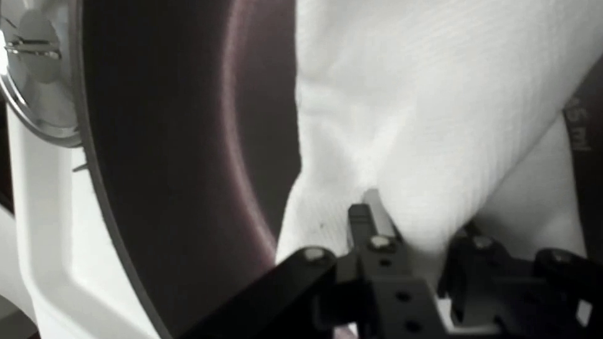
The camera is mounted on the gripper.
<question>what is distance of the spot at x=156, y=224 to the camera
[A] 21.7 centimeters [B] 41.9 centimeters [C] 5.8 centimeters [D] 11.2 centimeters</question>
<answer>[A] 21.7 centimeters</answer>
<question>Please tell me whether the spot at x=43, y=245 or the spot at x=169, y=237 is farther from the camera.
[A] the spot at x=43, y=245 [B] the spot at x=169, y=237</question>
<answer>[A] the spot at x=43, y=245</answer>
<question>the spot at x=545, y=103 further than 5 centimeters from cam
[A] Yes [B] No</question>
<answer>[A] Yes</answer>
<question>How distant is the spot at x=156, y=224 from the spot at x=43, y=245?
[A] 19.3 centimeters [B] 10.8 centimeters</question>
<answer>[A] 19.3 centimeters</answer>
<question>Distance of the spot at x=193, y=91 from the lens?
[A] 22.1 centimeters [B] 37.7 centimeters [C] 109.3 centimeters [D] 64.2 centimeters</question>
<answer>[A] 22.1 centimeters</answer>
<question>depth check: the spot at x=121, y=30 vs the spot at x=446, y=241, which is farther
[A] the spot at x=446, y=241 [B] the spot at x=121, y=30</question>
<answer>[B] the spot at x=121, y=30</answer>
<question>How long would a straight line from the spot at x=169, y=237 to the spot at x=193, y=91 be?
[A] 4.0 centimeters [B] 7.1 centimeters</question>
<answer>[B] 7.1 centimeters</answer>
